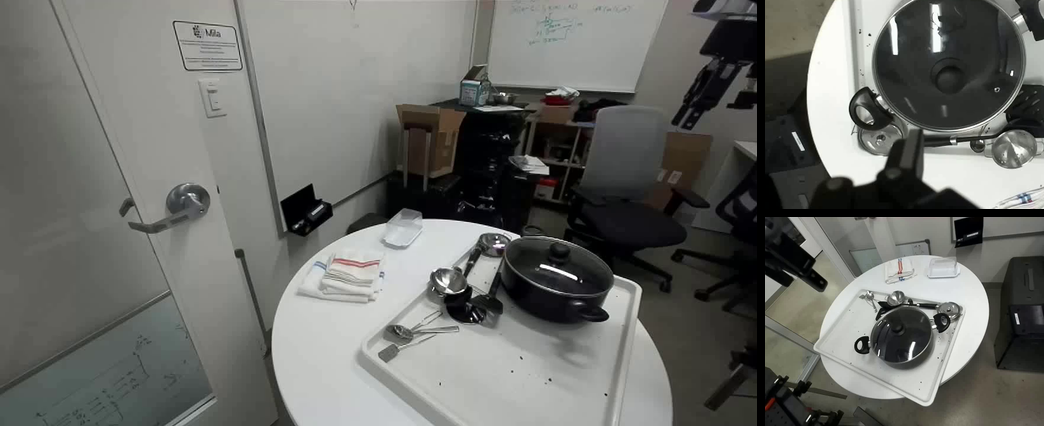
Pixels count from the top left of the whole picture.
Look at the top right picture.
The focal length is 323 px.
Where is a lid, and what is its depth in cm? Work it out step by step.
Location: (949, 42)
Endpoints: (872, 61), (1025, 61)
Apparent size = 1025 - 872 = 153 px
True size ≈ 24.7 cm
Depth = focal length · true size / apparent size = 323 · 24.7 / 153 = 52.1 cm
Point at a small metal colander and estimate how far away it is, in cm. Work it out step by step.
Location: (1013, 149)
Endpoints: (994, 161), (1032, 136)
Apparent size = √((1032 - 994)² + (161 - 136)²) = 45 px
True size ≈ 10.0 cm
Depth = focal length · true size / apparent size = 323 · 10.0 / 45 = 71.8 cm
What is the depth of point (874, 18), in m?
0.598
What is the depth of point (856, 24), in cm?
60.1
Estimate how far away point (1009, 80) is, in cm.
54.9
